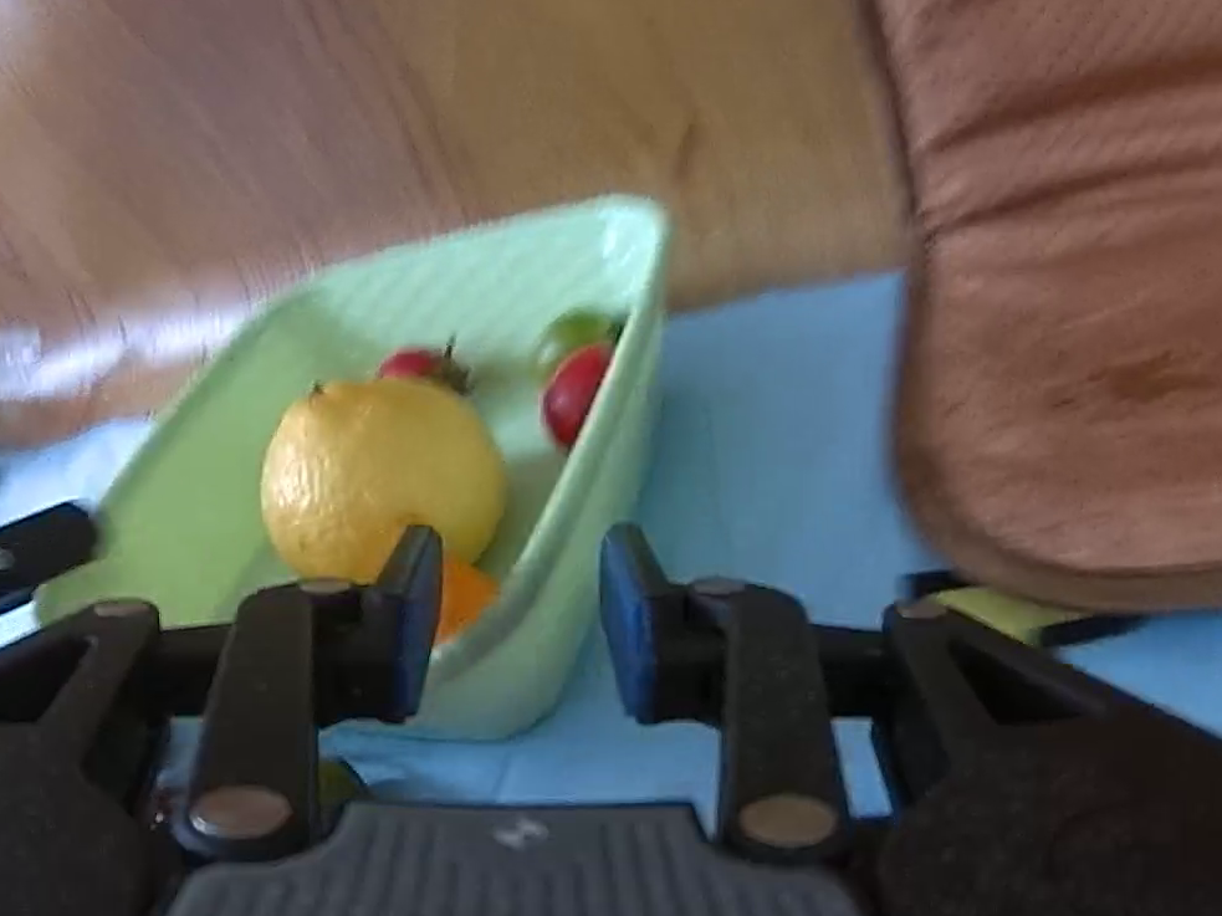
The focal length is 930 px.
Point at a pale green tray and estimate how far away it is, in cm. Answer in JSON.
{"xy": [179, 515], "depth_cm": 28.5}
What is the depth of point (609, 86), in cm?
31.4
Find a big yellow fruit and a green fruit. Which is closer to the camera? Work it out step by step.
Big yellow fruit: pixel (373, 459), depth: about 21.9 cm
Green fruit: pixel (573, 329), depth: about 27.2 cm
Depths: 21.9 < 27.2
Answer: big yellow fruit
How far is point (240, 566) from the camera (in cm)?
29.2
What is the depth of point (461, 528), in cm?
22.5
